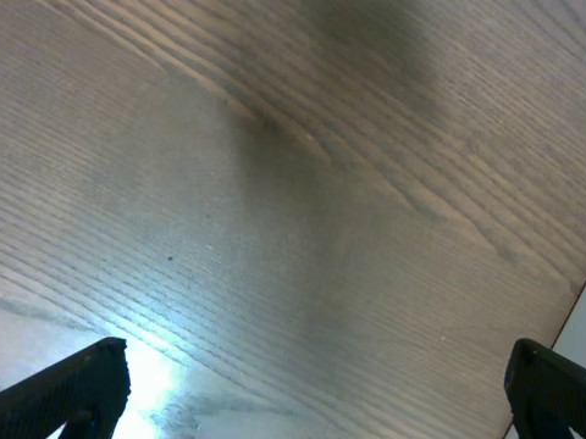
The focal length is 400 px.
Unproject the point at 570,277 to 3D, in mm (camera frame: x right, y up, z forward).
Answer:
(247, -52, 338)

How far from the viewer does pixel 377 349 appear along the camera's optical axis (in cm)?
31.0

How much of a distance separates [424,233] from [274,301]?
13.2 cm

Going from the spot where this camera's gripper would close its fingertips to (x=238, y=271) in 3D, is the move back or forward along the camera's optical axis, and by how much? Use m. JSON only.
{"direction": "forward", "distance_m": 0.198}

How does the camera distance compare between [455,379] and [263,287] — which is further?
[455,379]

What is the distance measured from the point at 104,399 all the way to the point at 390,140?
0.271 m

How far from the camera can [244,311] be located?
29.4 centimetres

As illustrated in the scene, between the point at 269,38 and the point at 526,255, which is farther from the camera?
the point at 526,255

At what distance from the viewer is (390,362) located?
1.024ft

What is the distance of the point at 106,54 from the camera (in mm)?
279

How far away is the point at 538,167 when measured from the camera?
33.3 cm

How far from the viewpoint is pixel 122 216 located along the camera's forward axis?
0.281 m

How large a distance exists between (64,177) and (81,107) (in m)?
0.049

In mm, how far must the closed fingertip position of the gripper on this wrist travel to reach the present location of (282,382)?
222

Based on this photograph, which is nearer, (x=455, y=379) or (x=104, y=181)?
(x=104, y=181)

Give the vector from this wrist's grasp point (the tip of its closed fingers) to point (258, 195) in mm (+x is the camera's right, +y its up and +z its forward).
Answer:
(-29, 52, 200)

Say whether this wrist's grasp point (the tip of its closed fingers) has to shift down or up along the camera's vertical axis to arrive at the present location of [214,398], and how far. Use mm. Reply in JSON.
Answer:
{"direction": "down", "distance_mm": 97}

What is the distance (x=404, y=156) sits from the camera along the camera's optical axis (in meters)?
0.313

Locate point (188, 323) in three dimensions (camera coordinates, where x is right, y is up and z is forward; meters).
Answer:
(-0.075, -0.075, 0.288)

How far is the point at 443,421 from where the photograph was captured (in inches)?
12.59

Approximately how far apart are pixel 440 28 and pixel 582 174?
0.183 metres

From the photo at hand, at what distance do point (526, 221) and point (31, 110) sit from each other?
38.9 centimetres

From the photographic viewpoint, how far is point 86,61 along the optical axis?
0.909 ft

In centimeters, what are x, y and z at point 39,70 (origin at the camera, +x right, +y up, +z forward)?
(-17.0, 10.1, 27.2)

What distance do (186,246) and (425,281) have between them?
0.188 m
